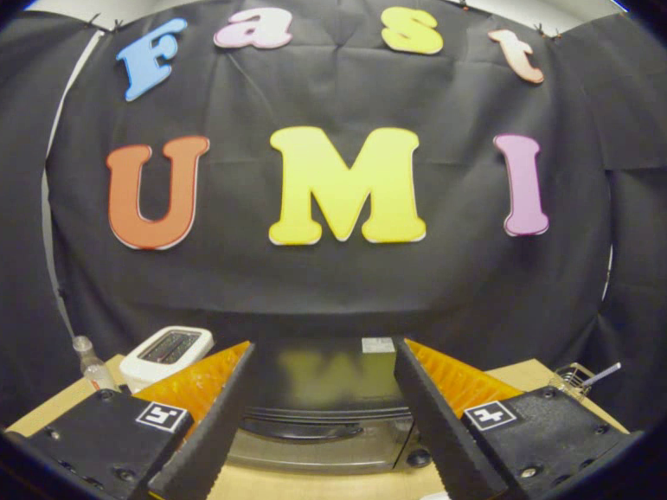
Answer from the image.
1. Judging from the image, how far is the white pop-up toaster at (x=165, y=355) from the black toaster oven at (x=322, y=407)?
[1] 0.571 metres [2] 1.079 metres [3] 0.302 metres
[3]
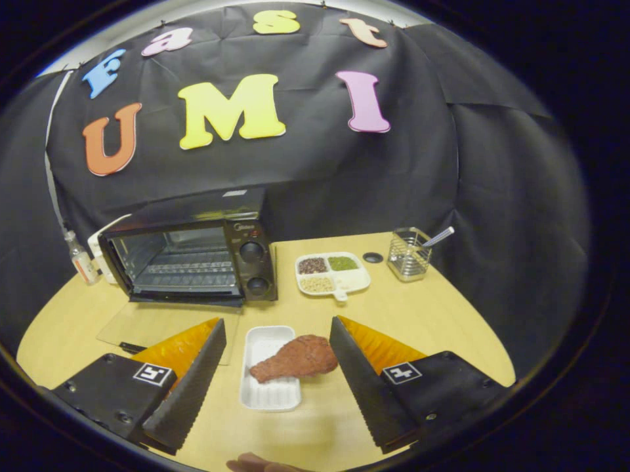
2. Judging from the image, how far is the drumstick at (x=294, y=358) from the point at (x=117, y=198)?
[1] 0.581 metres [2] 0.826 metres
[2]
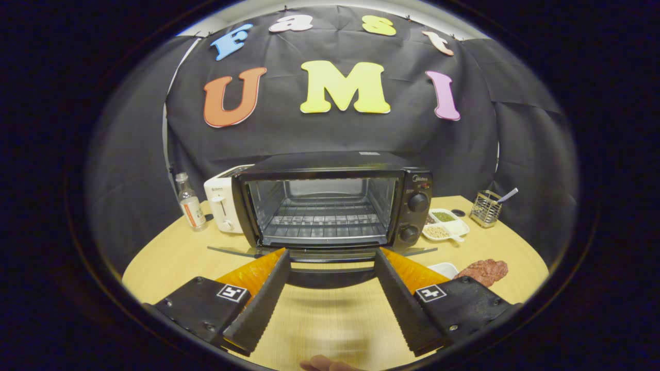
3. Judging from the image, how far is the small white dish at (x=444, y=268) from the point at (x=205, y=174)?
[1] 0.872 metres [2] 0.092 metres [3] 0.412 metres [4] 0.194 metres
[1]
